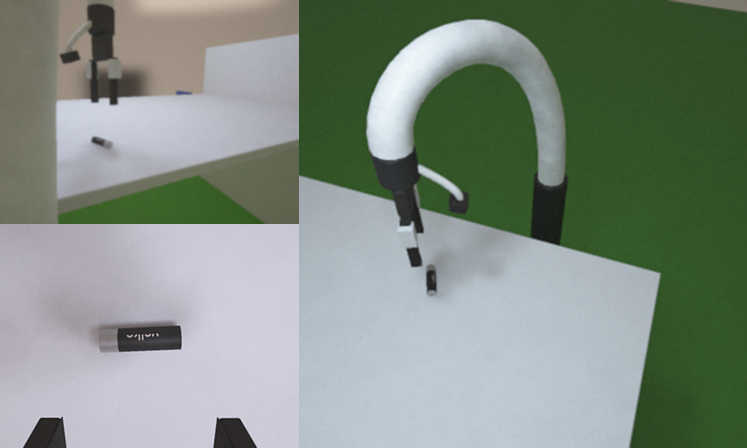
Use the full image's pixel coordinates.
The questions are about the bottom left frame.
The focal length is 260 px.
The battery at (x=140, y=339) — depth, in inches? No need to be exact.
8
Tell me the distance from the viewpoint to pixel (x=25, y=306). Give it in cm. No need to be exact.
23
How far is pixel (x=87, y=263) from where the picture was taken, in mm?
216
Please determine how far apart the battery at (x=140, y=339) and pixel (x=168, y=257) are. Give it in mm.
72
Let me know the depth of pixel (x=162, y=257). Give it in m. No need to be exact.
0.21
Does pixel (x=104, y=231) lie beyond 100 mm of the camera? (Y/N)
Y.
